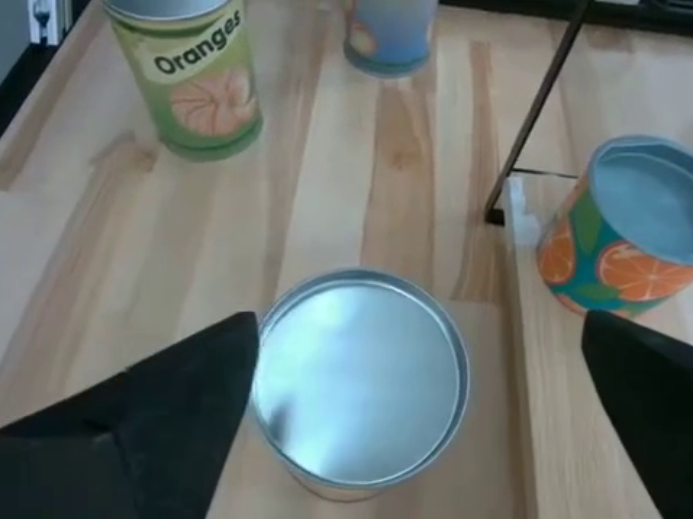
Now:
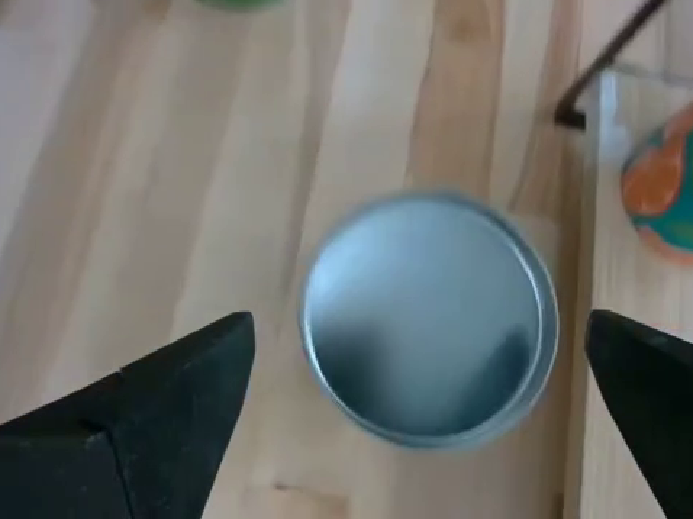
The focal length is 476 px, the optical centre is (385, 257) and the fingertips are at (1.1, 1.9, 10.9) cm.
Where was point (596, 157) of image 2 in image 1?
[514, 243]
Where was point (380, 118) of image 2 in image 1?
[333, 233]
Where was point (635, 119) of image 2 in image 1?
[542, 210]
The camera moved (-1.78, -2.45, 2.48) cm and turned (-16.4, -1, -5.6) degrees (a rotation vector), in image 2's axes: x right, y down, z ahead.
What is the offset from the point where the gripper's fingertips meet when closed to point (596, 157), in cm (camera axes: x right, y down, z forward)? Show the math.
Same point in image 1: (514, 243)
Lens distortion: small
With the camera's turn undone = (514, 243) rotated by (16.4, 1, 5.6) degrees = (537, 116)
Disparity in x = 537 - 596 = -59 px
Pixels from centre = 537 - 385 = 152 px
Depth = (focal length * move right - pixels from centre * move ahead) / disparity = (476 * (-1.78) - 152 * 2.48) / (-59) = (-847.28 - 376.96) / (-59) = -1224.24 / (-59) = 20.7 cm
Right of the camera = (x - centre x) * depth / focal length = (596 - 385) * 20.7 / 476 = 9.2 cm
Down from the camera = (y - centre y) * depth / focal length = (157 - 257) * 20.7 / 476 = -4.3 cm
Offset = (right, down, depth) - fingertips = (9.2, -4.3, 20.7) - (1.1, 1.9, 10.9) = (8.1, -6.2, 9.8) cm
Would closing now pinch that exact spot? no
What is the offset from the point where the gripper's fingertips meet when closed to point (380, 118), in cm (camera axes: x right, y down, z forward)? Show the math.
Same point in image 1: (333, 233)
Lens distortion: small
With the camera's turn undone = (333, 233) rotated by (16.4, 1, 5.6) degrees = (348, 86)
Disparity in x = 348 - 380 = -32 px
Pixels from centre = 348 - 385 = -37 px
Depth = (focal length * move right - pixels from centre * move ahead) / disparity = (476 * (-1.78) - (-37) * 2.48) / (-32) = (-847.28 - (-91.76)) / (-32) = -755.52 / (-32) = 23.6 cm
Right of the camera = (x - centre x) * depth / focal length = (380 - 385) * 23.6 / 476 = -0.2 cm
Down from the camera = (y - centre y) * depth / focal length = (118 - 257) * 23.6 / 476 = -6.9 cm
Offset = (right, down, depth) - fingertips = (-0.2, -6.9, 23.6) - (1.1, 1.9, 10.9) = (-1.3, -8.8, 12.7) cm
Would closing now pinch that exact spot? no
